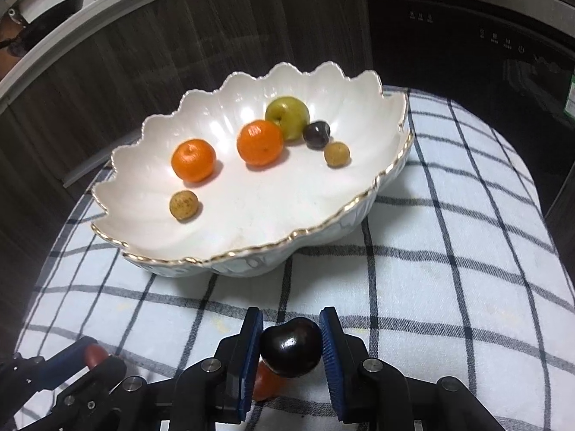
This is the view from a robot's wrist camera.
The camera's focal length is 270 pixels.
**Looking at the picture, what's the actual width of the small dark fruit at (x=316, y=134)?
1) 5.3 cm
2) 2.7 cm**
2) 2.7 cm

**What distance separates the green fruit at (x=287, y=117) from the camera?
1) 23.9 cm
2) 14.4 cm**
1) 23.9 cm

